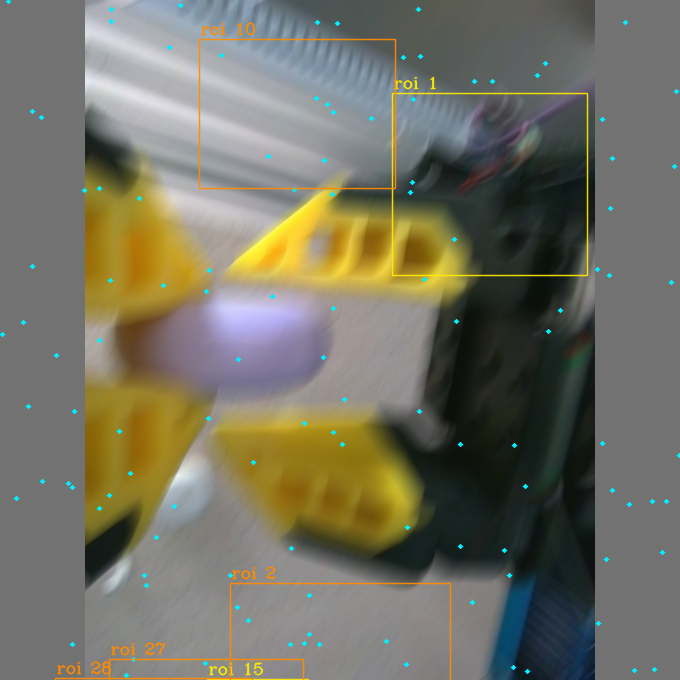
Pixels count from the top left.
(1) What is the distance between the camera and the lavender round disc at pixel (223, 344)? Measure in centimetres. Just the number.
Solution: 7.6
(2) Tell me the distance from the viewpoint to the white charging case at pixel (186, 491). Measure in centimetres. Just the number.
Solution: 35.0
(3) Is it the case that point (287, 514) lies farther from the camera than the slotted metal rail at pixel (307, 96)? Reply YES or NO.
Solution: NO.
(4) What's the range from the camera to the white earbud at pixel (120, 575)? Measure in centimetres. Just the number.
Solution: 34.7
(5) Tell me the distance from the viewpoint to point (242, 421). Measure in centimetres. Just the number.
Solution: 13.4
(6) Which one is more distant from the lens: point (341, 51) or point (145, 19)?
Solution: point (341, 51)
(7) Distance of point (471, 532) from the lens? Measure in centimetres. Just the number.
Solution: 11.0
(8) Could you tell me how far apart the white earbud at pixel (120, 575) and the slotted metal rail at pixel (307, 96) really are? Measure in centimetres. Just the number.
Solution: 43.9
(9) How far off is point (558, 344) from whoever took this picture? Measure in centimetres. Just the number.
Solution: 10.0
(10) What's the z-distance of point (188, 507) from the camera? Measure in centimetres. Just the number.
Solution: 35.4
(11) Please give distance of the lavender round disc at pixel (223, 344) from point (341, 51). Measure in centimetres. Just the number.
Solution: 38.7
